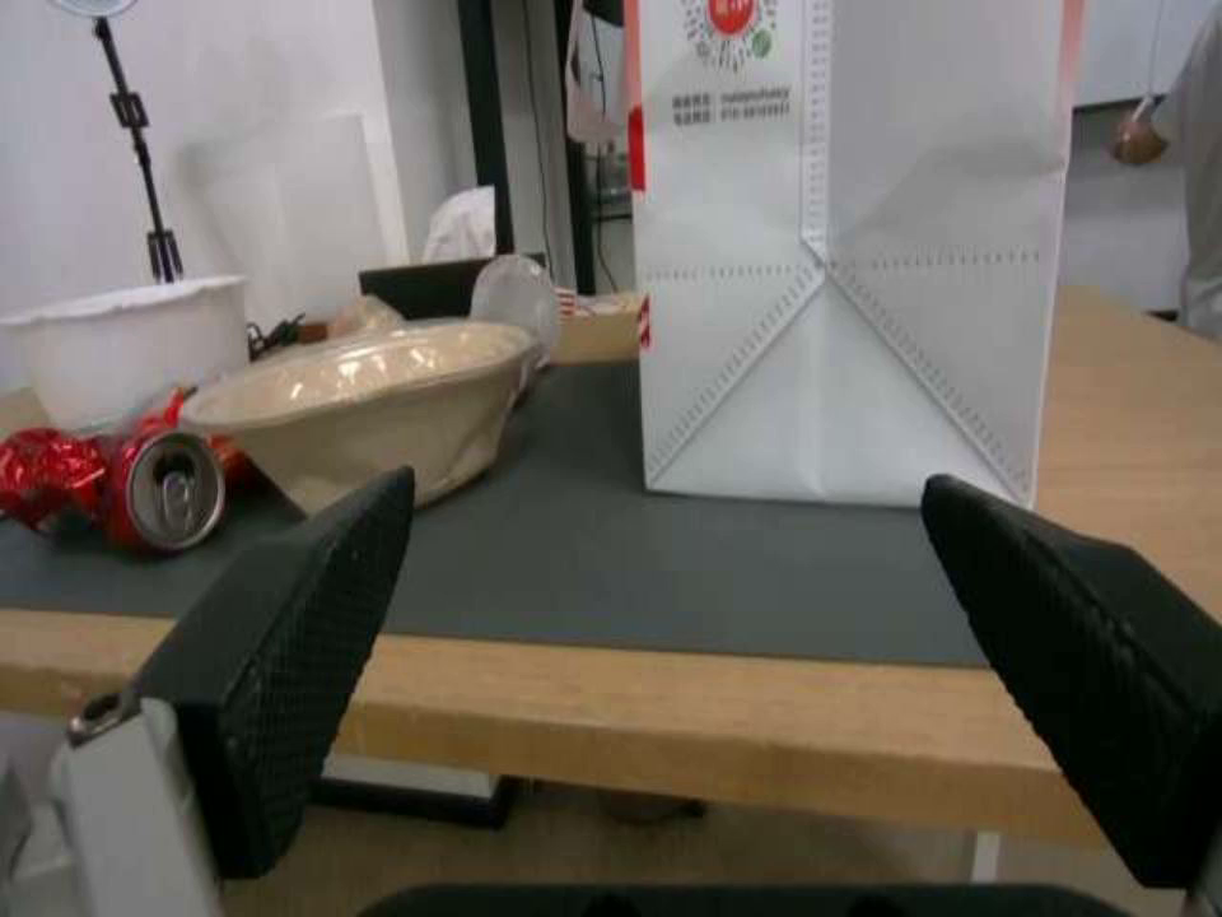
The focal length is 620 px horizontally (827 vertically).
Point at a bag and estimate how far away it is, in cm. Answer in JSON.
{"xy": [850, 163], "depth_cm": 28.0}
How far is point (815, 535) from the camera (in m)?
0.279
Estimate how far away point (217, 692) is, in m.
0.066
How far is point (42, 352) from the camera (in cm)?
57.4
